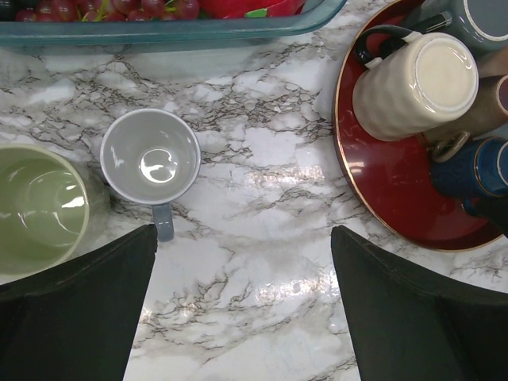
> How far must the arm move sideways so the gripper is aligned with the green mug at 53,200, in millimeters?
left by 176 millimeters
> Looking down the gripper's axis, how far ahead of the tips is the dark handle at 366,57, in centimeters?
25.1 centimeters
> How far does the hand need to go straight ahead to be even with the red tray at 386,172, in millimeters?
169 millimeters
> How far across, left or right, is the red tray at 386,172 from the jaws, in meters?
right by 0.159 meters
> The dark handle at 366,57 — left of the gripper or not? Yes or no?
no
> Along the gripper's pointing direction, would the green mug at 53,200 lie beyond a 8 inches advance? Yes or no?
no
